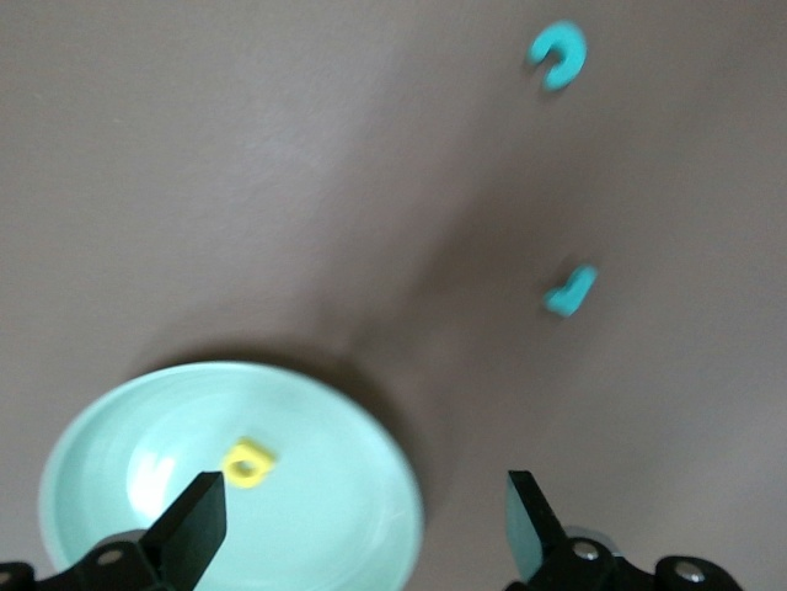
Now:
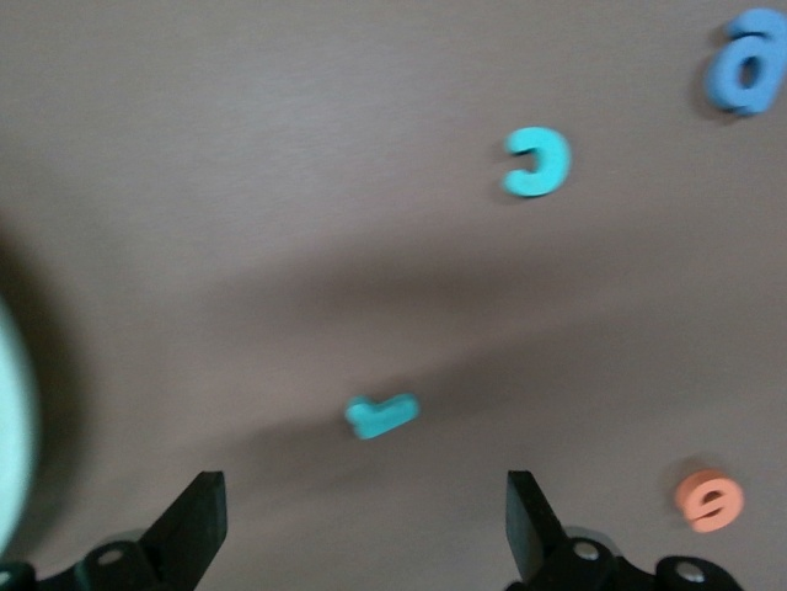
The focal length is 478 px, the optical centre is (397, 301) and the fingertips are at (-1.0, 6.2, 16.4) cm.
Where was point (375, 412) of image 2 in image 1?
[567, 292]
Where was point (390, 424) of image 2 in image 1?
[581, 293]
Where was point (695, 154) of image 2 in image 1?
out of view
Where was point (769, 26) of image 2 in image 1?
out of view
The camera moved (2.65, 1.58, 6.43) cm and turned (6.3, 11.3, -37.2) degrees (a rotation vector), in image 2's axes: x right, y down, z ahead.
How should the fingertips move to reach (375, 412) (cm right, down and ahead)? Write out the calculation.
Match in image 1: (567, 292)
Lens distortion: small
Corrected for the turn = (567, 292) rotated by (-6.3, -11.3, 37.2) degrees = (430, 413)
Shift in x = 430 - 375 = 55 px
Pixels from centre = 430 - 397 = 33 px
Depth = (focal length * move right - pixels from centre * move ahead) / shift = (478 * 2.65 - 33 * 6.43) / 55 = (1266.7 - 212.19) / 55 = 1054.51 / 55 = 19.2 cm
Right of the camera = (x - centre x) * depth / focal length = (375 - 397) * 19.2 / 478 = -0.9 cm
Down from the camera = (y - centre y) * depth / focal length = (412 - 301) * 19.2 / 478 = 4.5 cm
Offset = (right, down, depth) - fingertips = (-0.9, 4.5, 19.2) - (-1.0, 6.2, 16.4) = (0.1, -1.7, 2.8) cm
Between the fingers? no
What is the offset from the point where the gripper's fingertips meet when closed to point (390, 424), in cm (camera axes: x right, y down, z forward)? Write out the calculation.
Match in image 1: (581, 293)
Lens distortion: small
Corrected for the turn = (581, 293) rotated by (-6.3, -11.3, 37.2) degrees = (440, 422)
Shift in x = 440 - 390 = 50 px
Pixels from centre = 440 - 397 = 43 px
Depth = (focal length * move right - pixels from centre * move ahead) / shift = (478 * 2.65 - 43 * 6.43) / 50 = (1266.7 - 276.49) / 50 = 990.21 / 50 = 19.8 cm
Right of the camera = (x - centre x) * depth / focal length = (390 - 397) * 19.8 / 478 = -0.3 cm
Down from the camera = (y - centre y) * depth / focal length = (424 - 301) * 19.8 / 478 = 5.1 cm
Offset = (right, down, depth) - fingertips = (-0.3, 5.1, 19.8) - (-1.0, 6.2, 16.4) = (0.7, -1.1, 3.4) cm
Between the fingers? no
